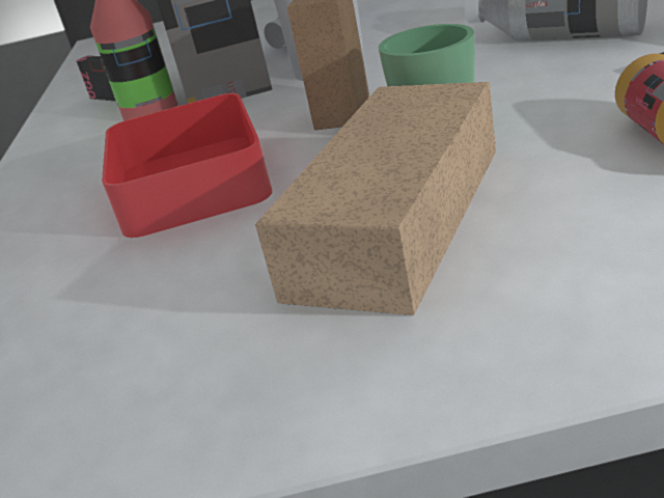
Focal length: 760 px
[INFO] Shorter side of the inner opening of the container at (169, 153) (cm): 10.6
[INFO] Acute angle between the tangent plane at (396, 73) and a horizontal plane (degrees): 86
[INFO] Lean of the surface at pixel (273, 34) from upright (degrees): 0
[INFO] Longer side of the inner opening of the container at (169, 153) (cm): 13.0
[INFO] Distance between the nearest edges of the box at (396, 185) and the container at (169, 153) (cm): 6.7
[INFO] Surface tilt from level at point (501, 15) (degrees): 87
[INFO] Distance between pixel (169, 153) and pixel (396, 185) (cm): 29.8
